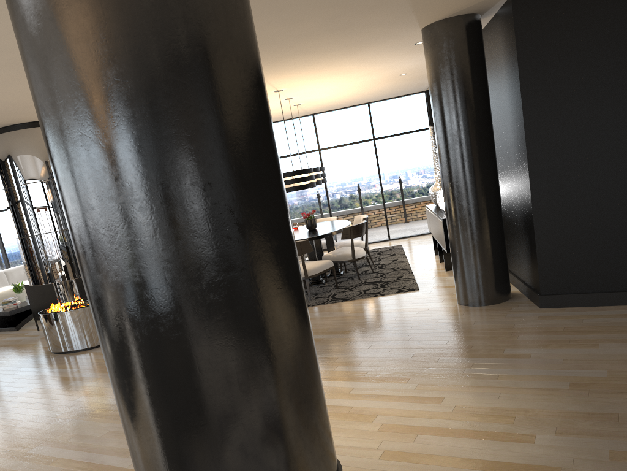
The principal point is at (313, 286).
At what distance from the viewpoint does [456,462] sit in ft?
9.33

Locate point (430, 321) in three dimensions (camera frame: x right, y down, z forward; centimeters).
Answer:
(114, 33, 530)

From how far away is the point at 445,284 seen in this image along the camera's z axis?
6.63 meters

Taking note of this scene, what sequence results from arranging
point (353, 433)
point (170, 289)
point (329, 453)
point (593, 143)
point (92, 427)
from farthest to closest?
point (593, 143) > point (92, 427) > point (353, 433) > point (329, 453) > point (170, 289)

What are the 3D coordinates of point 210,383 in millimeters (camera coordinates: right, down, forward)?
(-398, 373, 2098)

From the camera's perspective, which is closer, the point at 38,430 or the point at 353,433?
the point at 353,433

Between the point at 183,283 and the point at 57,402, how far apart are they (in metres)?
3.65

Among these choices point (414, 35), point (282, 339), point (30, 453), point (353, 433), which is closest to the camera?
point (282, 339)

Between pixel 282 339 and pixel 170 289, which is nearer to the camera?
pixel 170 289

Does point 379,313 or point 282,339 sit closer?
point 282,339

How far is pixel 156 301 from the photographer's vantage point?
2.02 m

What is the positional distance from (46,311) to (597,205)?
6.21 meters

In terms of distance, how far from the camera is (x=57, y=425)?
4.39 m

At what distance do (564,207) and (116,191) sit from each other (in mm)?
4068

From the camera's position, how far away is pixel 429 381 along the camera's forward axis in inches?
154

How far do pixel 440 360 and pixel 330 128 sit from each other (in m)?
7.49

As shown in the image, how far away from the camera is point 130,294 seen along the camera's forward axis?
6.62 feet

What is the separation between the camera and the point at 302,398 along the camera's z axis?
2.30 meters

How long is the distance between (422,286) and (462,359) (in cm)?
260

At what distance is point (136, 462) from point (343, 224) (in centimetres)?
630

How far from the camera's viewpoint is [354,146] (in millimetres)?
10740

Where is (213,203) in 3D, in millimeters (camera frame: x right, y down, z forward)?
(-372, -312, 2006)

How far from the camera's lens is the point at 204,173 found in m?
1.98
